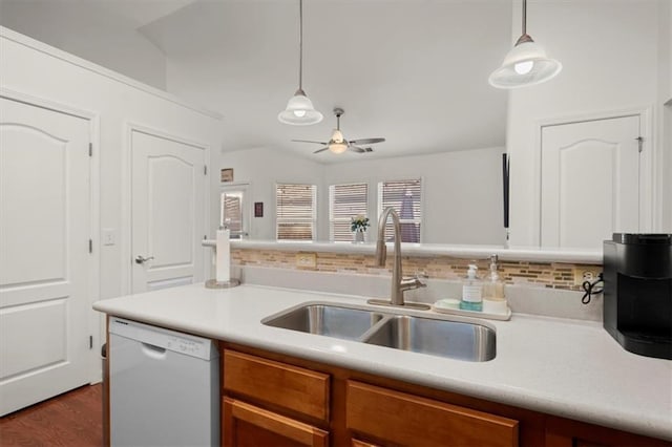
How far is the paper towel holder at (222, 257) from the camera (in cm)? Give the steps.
Opposite edges: (220, 227), (232, 287)
Physical span ≈ 31.3 cm
Span in the image = sqrt((232 - 220)^2 + (287 - 227)^2) = 61 px
Focal length ≈ 340 px
Distance = focal length * physical span / span in the image = 340 * 31.3 / 61 = 174.5 cm
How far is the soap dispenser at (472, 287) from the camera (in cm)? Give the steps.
Opposite edges: (475, 265), (470, 311)
Physical span ≈ 16.2 cm
Span in the image = sqrt((475 - 470)^2 + (311 - 265)^2) = 46 px
Distance = focal length * physical span / span in the image = 340 * 16.2 / 46 = 119.7 cm
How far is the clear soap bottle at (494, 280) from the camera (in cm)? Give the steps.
Opposite edges: (494, 254), (494, 300)
Physical span ≈ 16.2 cm
Span in the image = 300 - 254 = 46 px
Distance = focal length * physical span / span in the image = 340 * 16.2 / 46 = 119.7 cm
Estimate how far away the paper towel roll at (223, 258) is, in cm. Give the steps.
Opposite edges: (223, 228), (223, 283)
Physical span ≈ 27.7 cm
Span in the image = 283 - 228 = 55 px
Distance = focal length * physical span / span in the image = 340 * 27.7 / 55 = 171.2 cm
